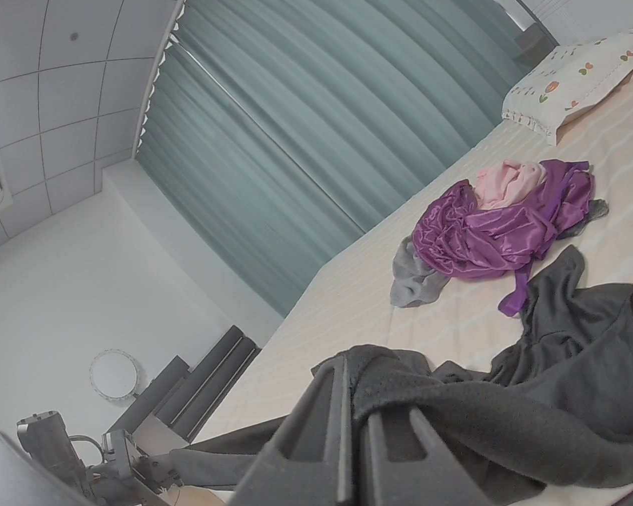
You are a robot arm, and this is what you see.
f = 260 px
1. Please estimate how far the point at (217, 269) lies from the point at (378, 322).
(A) 1.02 meters
(B) 2.65 meters
(C) 0.63 meters
(D) 1.64 meters
(B) 2.65 meters
2. Length of the straight line joining the point at (272, 180) and the point at (157, 184)?
(A) 3.54 meters
(B) 1.81 meters
(B) 1.81 meters
3. How far into the scene is the point at (157, 184), counting from the camera?
(A) 6.24 meters
(B) 2.90 meters
(C) 28.86 meters
(D) 13.42 meters
(B) 2.90 meters
4. I want to know how far the point at (217, 269) is from the camera.
(A) 2.93 meters
(B) 5.56 meters
(A) 2.93 meters
5. In this picture, how far from the camera is the point at (333, 234)?
(A) 4.12 meters
(B) 2.15 meters
(B) 2.15 meters
6. What's the range from the camera to the point at (378, 322)?
(A) 0.61 meters
(B) 1.14 meters
(A) 0.61 meters
7. the point at (153, 168) further than 5 meters from cam
(A) No
(B) Yes
(A) No
